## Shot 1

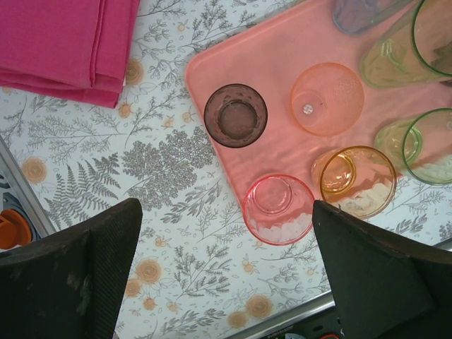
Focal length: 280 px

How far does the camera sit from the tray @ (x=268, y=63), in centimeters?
~38.4 centimetres.

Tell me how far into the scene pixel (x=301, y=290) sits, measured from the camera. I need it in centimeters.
~42.2 centimetres.

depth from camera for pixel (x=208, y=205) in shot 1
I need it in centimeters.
~41.7 centimetres.

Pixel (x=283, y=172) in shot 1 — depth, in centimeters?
~40.0 centimetres.

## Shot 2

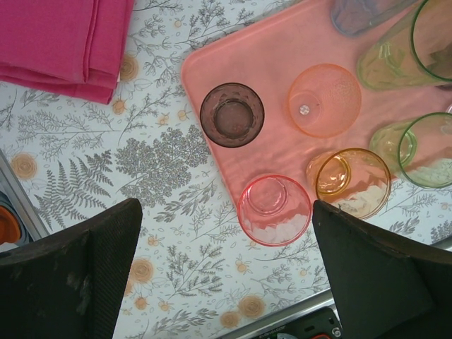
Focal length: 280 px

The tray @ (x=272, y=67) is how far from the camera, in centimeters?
~38.1 centimetres.

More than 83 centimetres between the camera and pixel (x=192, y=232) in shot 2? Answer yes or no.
No.

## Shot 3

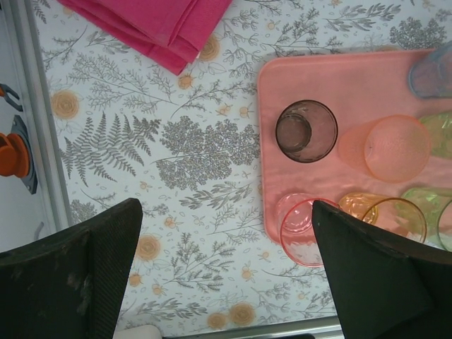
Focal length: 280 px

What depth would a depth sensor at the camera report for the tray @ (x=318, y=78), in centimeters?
~39.2 centimetres.

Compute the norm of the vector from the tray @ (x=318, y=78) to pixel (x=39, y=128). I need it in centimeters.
~42.1 centimetres.

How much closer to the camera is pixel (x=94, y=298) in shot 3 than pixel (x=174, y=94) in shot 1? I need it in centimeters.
30.3 centimetres.

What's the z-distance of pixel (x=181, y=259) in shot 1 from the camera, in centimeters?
~42.9 centimetres.

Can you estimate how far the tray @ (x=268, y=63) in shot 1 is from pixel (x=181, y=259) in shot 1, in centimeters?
~31.7 centimetres.

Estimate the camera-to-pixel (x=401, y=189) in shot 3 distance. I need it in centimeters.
~41.1 centimetres.

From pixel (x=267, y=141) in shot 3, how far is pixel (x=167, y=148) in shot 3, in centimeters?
~14.6 centimetres.

